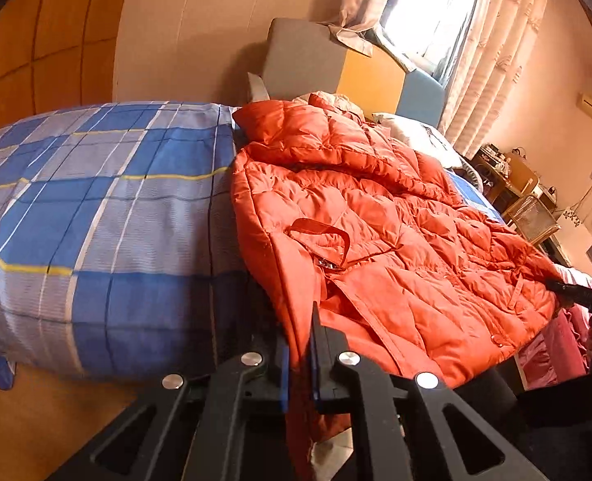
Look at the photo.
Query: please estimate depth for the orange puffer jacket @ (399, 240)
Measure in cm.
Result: 28.3
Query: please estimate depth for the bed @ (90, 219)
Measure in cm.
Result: 19.7
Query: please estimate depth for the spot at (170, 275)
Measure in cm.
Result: 18.7
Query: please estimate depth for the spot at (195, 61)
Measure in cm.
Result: 111.9
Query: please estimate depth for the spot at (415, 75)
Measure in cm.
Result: 113.3
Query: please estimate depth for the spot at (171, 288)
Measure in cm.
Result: 17.8
